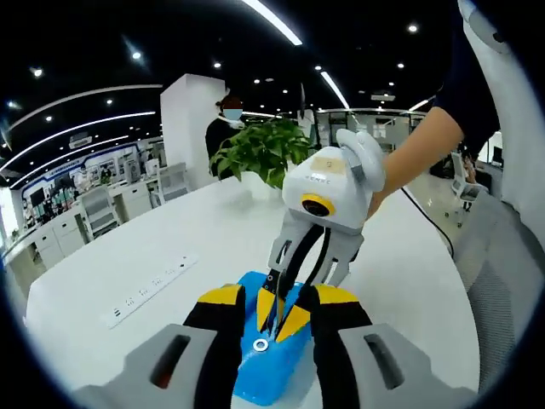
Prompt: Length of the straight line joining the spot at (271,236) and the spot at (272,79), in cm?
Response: 448.5

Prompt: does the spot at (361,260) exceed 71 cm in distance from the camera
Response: no

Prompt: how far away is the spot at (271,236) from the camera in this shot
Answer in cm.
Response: 45.4

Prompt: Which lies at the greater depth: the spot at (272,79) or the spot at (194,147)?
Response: spot at (272,79)

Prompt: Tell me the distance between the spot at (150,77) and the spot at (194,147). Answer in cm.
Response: 188.5

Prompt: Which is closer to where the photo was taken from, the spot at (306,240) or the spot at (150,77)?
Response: spot at (306,240)

